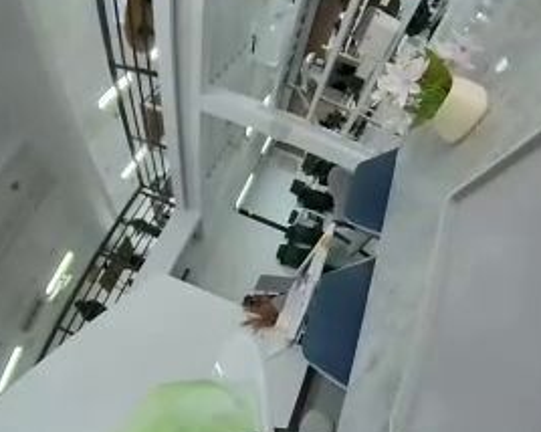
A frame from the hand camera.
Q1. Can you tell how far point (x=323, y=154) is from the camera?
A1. 11.9 feet.

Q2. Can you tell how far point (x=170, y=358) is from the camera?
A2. 9.3 feet.

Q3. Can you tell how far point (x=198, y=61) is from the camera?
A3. 10.7 feet.

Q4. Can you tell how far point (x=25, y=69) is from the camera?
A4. 12.8 feet.

